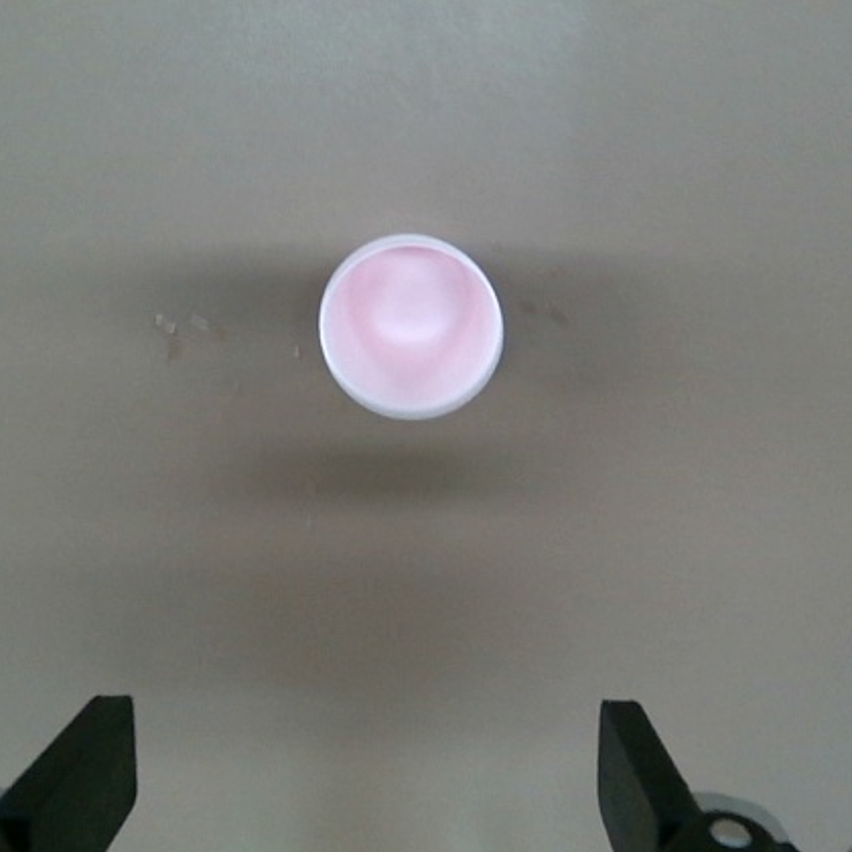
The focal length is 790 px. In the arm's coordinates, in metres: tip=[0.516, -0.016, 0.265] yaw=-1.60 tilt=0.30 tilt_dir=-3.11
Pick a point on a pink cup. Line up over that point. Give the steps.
Pink cup: at (410, 321)
Spot straight below the gripper: (389, 345)
Error right in the image ≈ 0.011 m
Error up in the image ≈ 0.017 m
Image right, in the arm's axes = (cos(yaw), sin(yaw)) = (cos(-1.60), sin(-1.60)) = (-0.029, -1.000)
Image up, in the arm's axes = (-sin(yaw), cos(yaw)) = (1.000, -0.029)
Move = error right * image right + error up * image up = 0.011 * (-0.029, -1.000) + 0.017 * (1.000, -0.029) = (0.017, -0.011) m
New position = tip + move = (0.516, -0.016) + (0.017, -0.011) = (0.533, -0.027) m
Distance to move = sqrt(0.017^2 + (-0.011)^2) = 0.02025 m
Lined up before moving (within 0.02 m)? 0.02025 >= 0.02, so no
